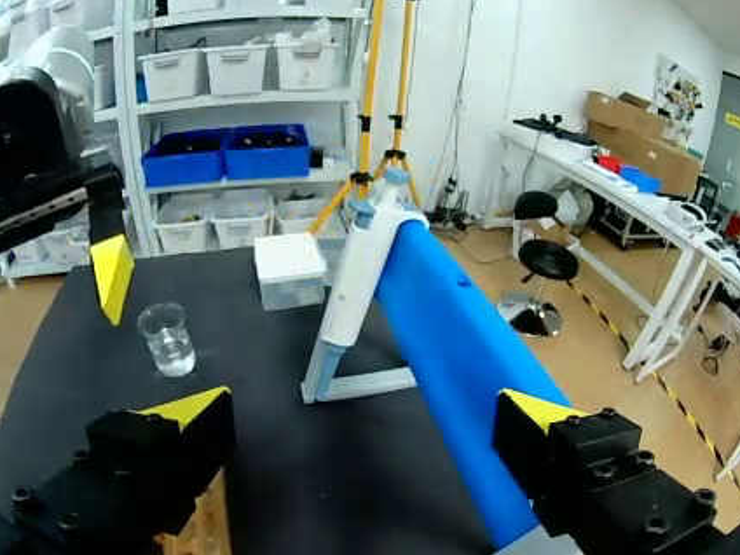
Between the surface at column 266, row 234 and the white stand at column 356, row 278, the one that lies farther from the camera is the surface at column 266, row 234.
Out of the surface at column 463, row 260 and the black counter at column 290, row 468, the one further from the camera is the surface at column 463, row 260.
The surface at column 241, row 7 lies at roughly 1.28 metres from the camera.
In camera coordinates, the surface at column 161, row 14 has a depth of 1.31 metres.
The real-world distance between the white stand at column 356, row 278 and the black counter at column 290, row 468 is approximately 0.24 metres.
The vector from the surface at column 463, row 260 to the surface at column 602, row 154 has a length of 1.12 metres.
The surface at column 102, row 54 has a depth from the camera of 1.41 metres.
